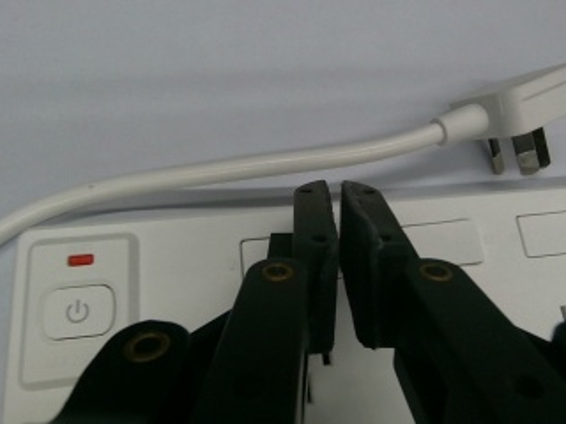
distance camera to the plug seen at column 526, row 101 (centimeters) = 12
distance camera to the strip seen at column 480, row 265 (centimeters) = 11
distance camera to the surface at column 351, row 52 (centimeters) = 16
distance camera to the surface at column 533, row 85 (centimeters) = 12
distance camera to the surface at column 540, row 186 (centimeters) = 15
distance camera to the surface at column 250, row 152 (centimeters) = 15
